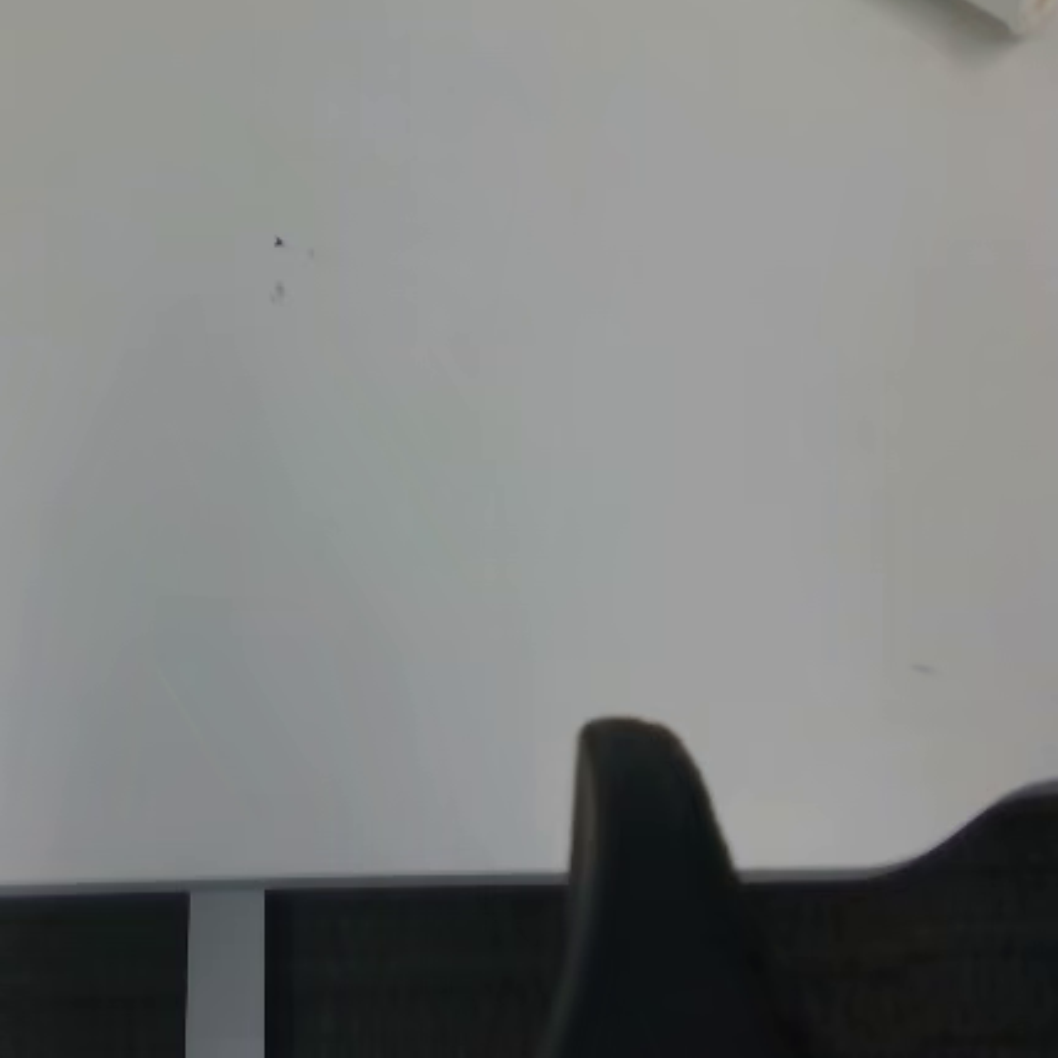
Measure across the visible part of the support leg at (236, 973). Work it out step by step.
True size: about 6.1 cm
Edges: (189, 973), (263, 973)
Size in pixels = 263 - 189 = 74 px
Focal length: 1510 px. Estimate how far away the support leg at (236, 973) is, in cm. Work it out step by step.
Distance = focal length * true size / size in pixels = 1510 * 6.1 / 74 = 124.5 cm
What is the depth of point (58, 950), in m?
1.284
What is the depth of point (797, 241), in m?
0.555
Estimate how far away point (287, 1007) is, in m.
1.239
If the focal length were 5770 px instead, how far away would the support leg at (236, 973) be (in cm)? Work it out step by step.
Distance = focal length * true size / size in pixels = 5770 * 6.1 / 74 = 475.6 cm
